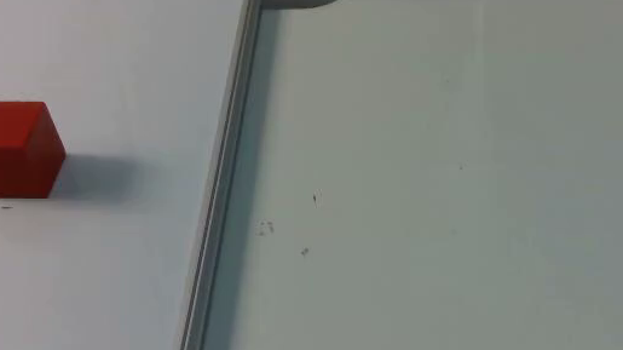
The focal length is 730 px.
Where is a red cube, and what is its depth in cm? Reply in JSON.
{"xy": [21, 148], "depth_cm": 50.2}
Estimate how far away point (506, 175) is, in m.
0.559
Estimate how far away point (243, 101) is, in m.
0.621
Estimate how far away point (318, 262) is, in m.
0.509
